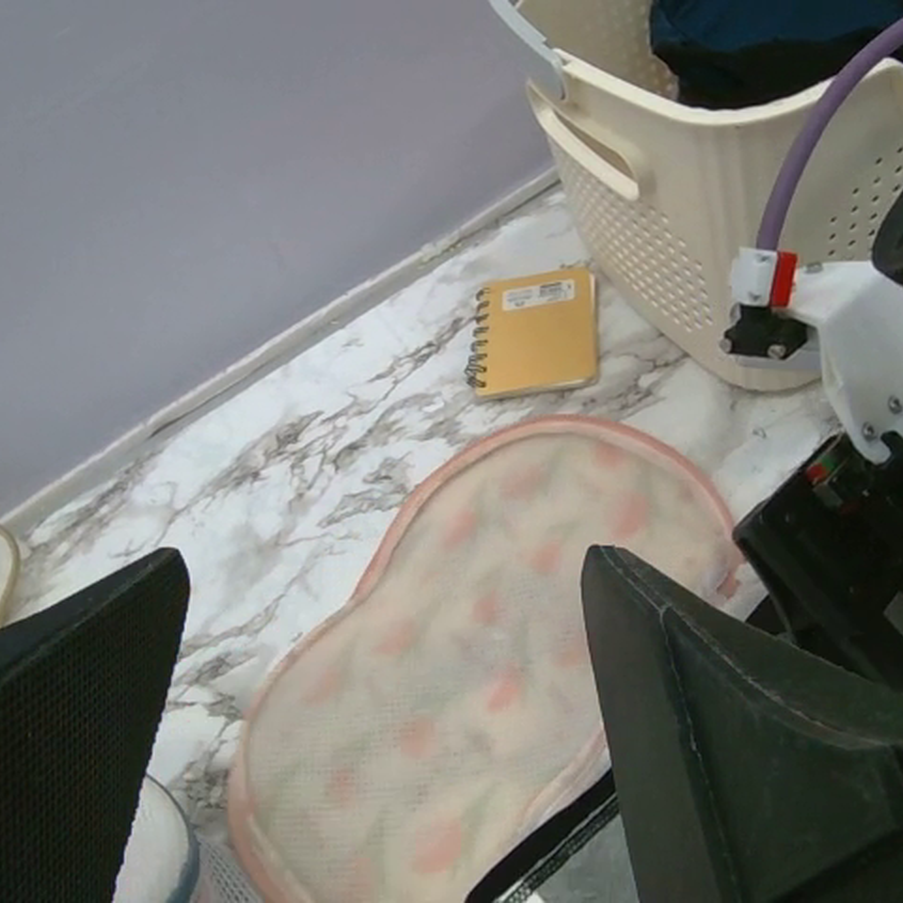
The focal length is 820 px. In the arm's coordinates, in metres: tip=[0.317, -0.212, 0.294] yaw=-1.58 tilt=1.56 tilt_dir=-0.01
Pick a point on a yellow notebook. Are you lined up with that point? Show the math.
Yellow notebook: pixel (535, 343)
Where the gripper would land, going straight down: (622, 886)
Gap right in the image ~ -0.002 m
Gap up in the image ~ 0.328 m
Image right, in the arm's axes = (cos(yaw), sin(yaw)) = (cos(-1.58), sin(-1.58)) = (-0.009, -1.000)
Image up, in the arm's axes = (-sin(yaw), cos(yaw)) = (1.000, -0.009)
Move = gap right * image right + gap up * image up = -0.002 * (-0.009, -1.000) + 0.328 * (1.000, -0.009) = (0.328, -0.001) m
Goal = tip + move = (0.317, -0.212) + (0.328, -0.001) = (0.645, -0.213) m
Distance to move = sqrt(0.328**2 + (-0.001)**2) = 0.328 m
Lined up (within 0.02 m)? 0.328 >= 0.02, so no
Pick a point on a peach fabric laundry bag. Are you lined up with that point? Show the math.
Peach fabric laundry bag: pixel (424, 732)
Where the gripper would land, going straight down: (622, 886)
Gap right in the image ~ -0.090 m
Gap up in the image ~ 0.080 m
Image right, in the arm's axes = (cos(yaw), sin(yaw)) = (cos(-1.58), sin(-1.58)) = (-0.009, -1.000)
Image up, in the arm's axes = (-sin(yaw), cos(yaw)) = (1.000, -0.009)
Move = gap right * image right + gap up * image up = -0.090 * (-0.009, -1.000) + 0.080 * (1.000, -0.009) = (0.081, 0.089) m
Goal = tip + move = (0.317, -0.212) + (0.081, 0.089) = (0.398, -0.123) m
Distance to move = sqrt(0.081**2 + 0.089**2) = 0.120 m
Lined up (within 0.02 m)? 0.120 >= 0.02, so no
